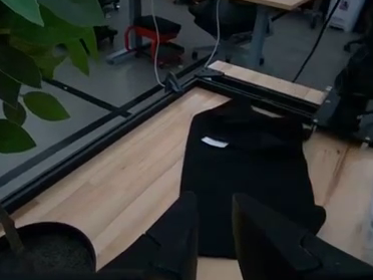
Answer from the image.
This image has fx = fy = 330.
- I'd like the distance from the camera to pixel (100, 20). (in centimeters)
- 13.3 centimeters
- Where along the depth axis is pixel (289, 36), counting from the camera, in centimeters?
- 390.8 centimeters
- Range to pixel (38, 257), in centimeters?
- 33.5 centimeters
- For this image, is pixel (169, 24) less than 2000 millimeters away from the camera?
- Nope
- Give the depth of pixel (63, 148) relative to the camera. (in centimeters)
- 197.7 centimeters
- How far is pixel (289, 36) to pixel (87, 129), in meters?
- 2.814 meters
